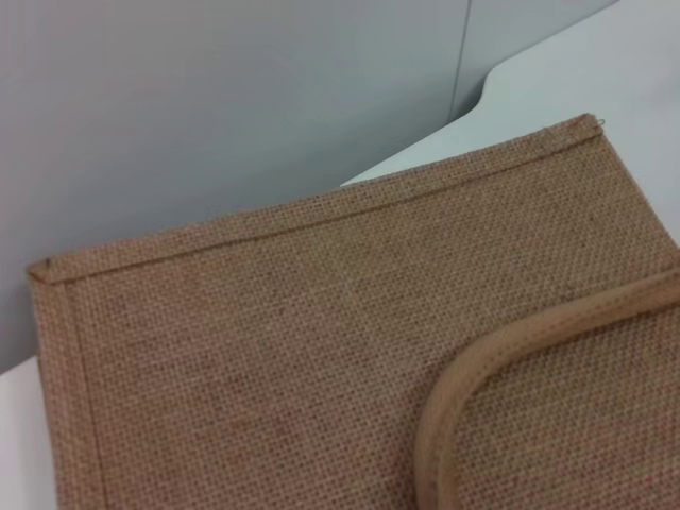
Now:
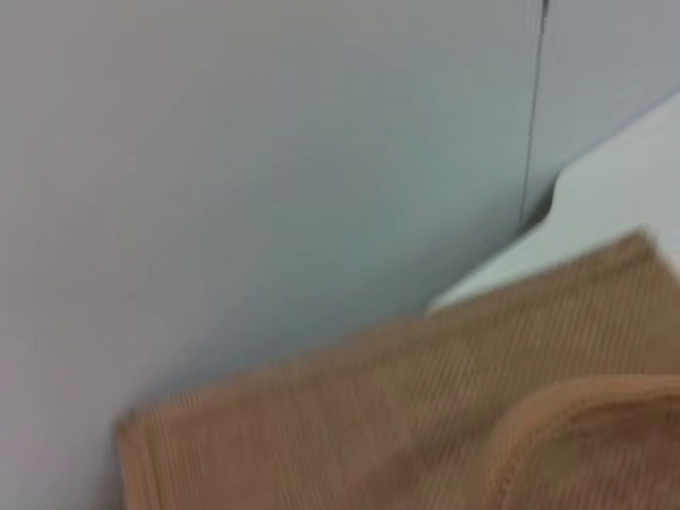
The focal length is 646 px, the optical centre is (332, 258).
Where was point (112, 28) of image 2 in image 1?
out of view
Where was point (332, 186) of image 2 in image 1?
[255, 30]
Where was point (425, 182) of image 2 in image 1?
[356, 47]
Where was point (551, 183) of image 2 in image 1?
[482, 79]
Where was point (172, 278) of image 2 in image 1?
[70, 105]
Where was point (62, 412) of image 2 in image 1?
out of view
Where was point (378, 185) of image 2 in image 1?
[306, 40]
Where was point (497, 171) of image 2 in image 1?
[430, 51]
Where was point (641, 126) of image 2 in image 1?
[574, 30]
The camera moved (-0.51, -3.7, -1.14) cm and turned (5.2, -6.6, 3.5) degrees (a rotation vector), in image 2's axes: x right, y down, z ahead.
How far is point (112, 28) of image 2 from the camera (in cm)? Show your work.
Match in image 1: out of view, so can't triangulate
Depth by eye: about 20.4 cm
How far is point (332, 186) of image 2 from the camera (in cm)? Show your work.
Match in image 1: (255, 30)
Lens distortion: small
With the camera's turn undone = (255, 30) rotated by (-5.2, 6.6, -3.5) degrees = (319, 98)
Disparity in y = 98 - 186 = -88 px
Pixels from centre = 98 - 258 = -160 px
Depth = (focal length * move down - pixels from centre * move ahead) / disparity = (646 * (-3.7) - (-160) * (-1.14)) / (-88) = (-2390.2 - 182.4) / (-88) = -2572.6 / (-88) = 29.2 cm
